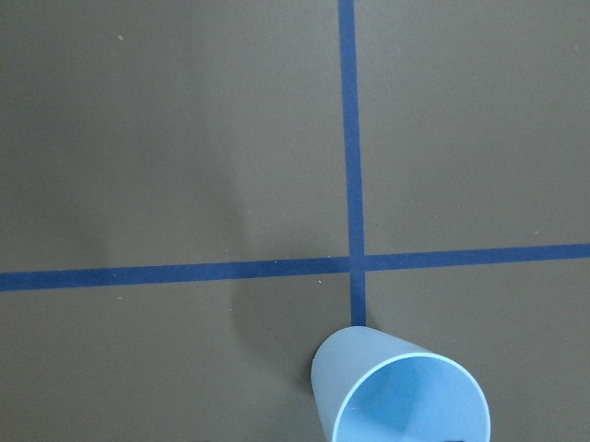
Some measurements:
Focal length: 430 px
How much distance separates the camera from point (x=331, y=252) (inches)? Digits only.
10.4

please estimate depth for point (x=199, y=87)
Use inches. Digits only.
9.6

Along the viewing direction, how far away is point (x=148, y=295) (inches)? Digits only.
9.6

What's farther from the viewpoint: point (x=521, y=207) or point (x=60, y=302)?
point (x=521, y=207)

Calculate the distance from point (x=295, y=171) to point (x=60, y=302). Use inches. Digits only.
5.9

How far off is point (x=57, y=61) from whoever took this picture (inches)? Digits only.
9.0

